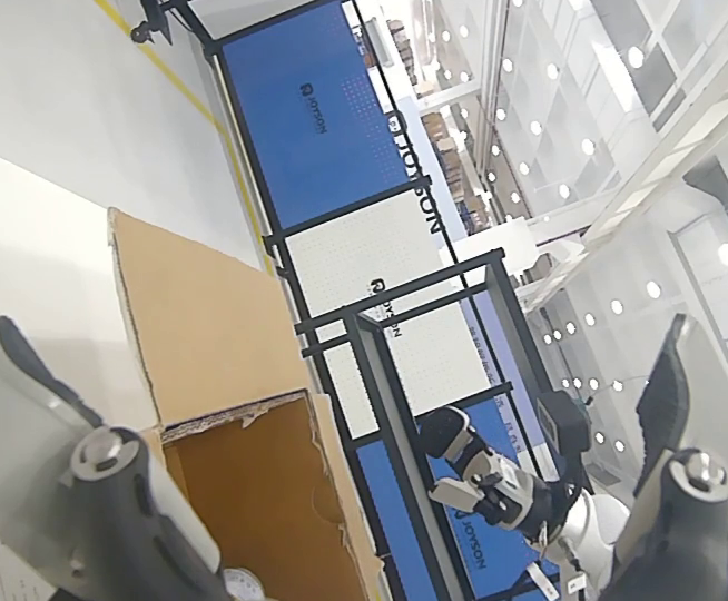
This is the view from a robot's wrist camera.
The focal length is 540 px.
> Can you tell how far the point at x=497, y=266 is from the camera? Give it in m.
1.11 m
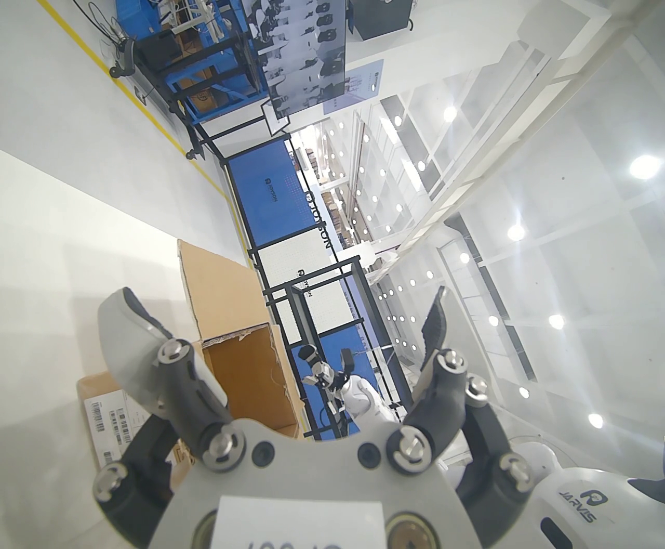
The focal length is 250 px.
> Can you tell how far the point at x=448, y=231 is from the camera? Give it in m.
5.53 m
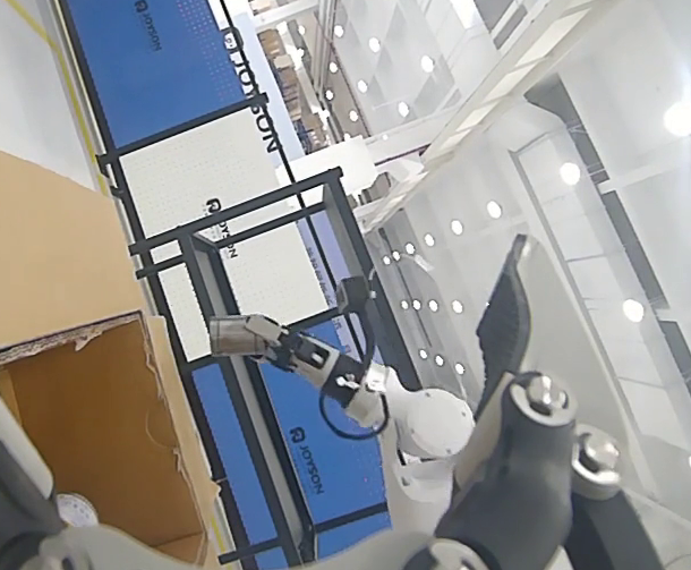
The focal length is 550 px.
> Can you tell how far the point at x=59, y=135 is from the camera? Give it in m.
2.76 m
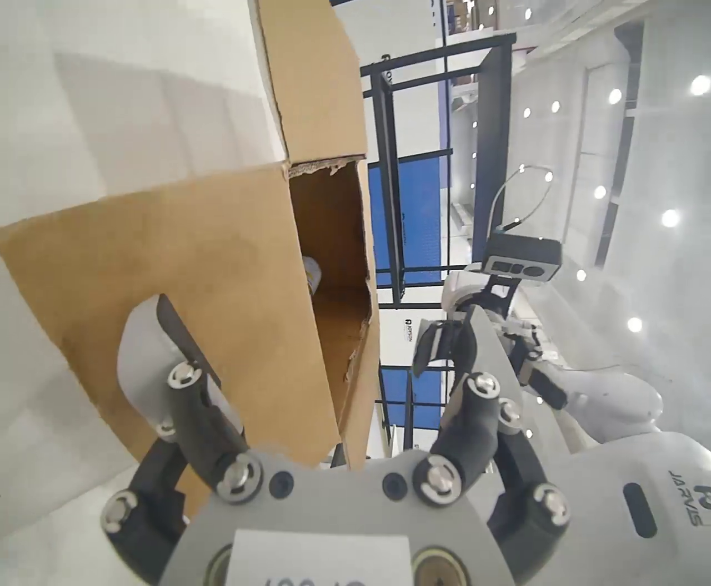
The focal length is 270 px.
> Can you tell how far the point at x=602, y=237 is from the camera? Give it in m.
4.00 m
